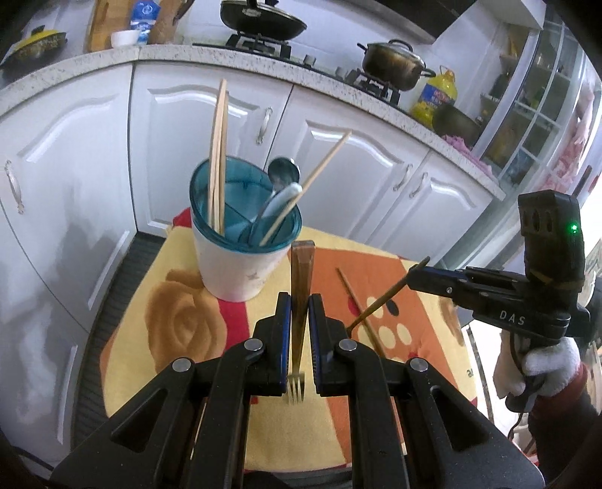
Operator: What's the depth of the spot at (479, 132) in this frame? Roughly is fine.
Robot: Its depth is about 26 inches.
Operator: What's the z-distance of the spot at (469, 227) from the camera? Roughly is fine.
Robot: The camera is 32 inches from the spot at (469, 227).
Operator: Which object, the spot at (422, 181) or the spot at (231, 212), has more distance to the camera?
Robot: The spot at (422, 181) is the farther one.
Operator: Can you tell how far the spot at (372, 366) is from the camera? Roughly is fine.
Robot: Maybe 3 inches.
